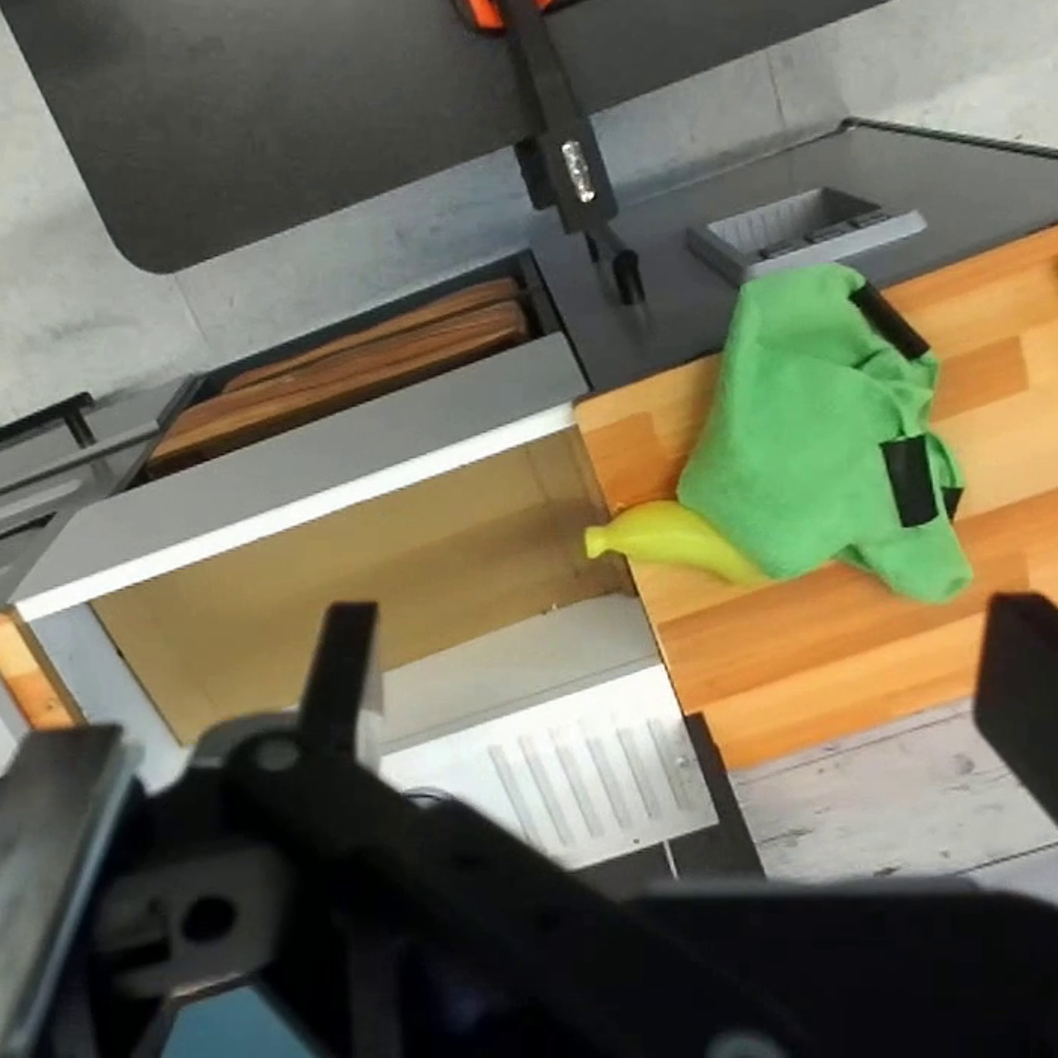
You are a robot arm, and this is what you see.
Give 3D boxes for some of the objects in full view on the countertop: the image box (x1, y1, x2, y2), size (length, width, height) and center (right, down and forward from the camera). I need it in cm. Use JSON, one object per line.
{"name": "green cloth", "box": [678, 265, 972, 601], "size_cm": [15.0, 13.8, 4.3], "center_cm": [15.5, -4.4, 52.9]}
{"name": "yellow toy banana", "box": [585, 500, 767, 585], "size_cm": [8.6, 3.7, 2.7], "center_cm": [7.3, 0.4, 55.5]}

